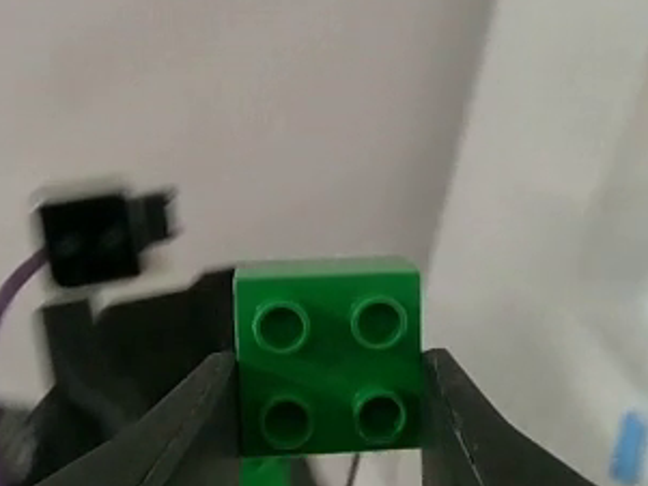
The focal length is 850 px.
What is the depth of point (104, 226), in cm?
35.6
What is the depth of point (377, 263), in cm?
14.9
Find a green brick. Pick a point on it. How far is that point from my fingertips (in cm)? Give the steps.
Where the fingertips would meet: pixel (333, 368), depth ≈ 14.9 cm
Green brick: pixel (328, 327), depth ≈ 14.4 cm
Ahead = object depth - fingertip depth = 14.4 - 14.9 = -0.5 cm
Right of the fingertips ≈ -0.1 cm
Down from the fingertips ≈ -0.7 cm
Distance = √(ahead² + right² + down²) = √((-0.5)² + (-0.1)² + (-0.7)²) = 0.9 cm
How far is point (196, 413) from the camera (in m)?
0.11
